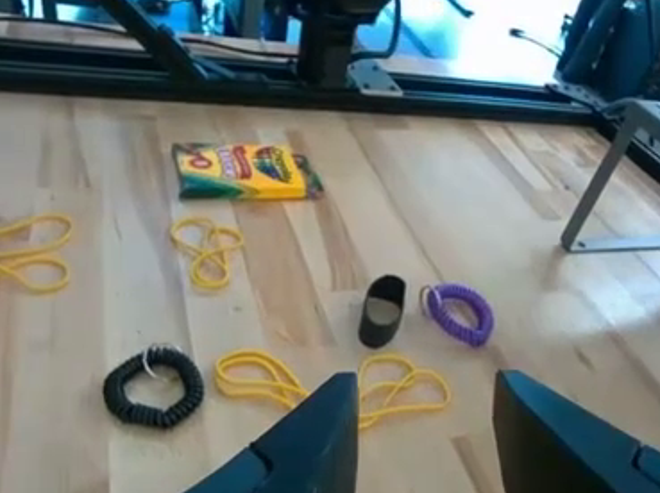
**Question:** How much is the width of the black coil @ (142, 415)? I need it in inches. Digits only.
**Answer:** 1.8

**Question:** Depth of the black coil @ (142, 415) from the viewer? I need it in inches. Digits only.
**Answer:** 11.5

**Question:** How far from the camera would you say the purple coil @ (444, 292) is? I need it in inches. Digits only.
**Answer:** 16.4

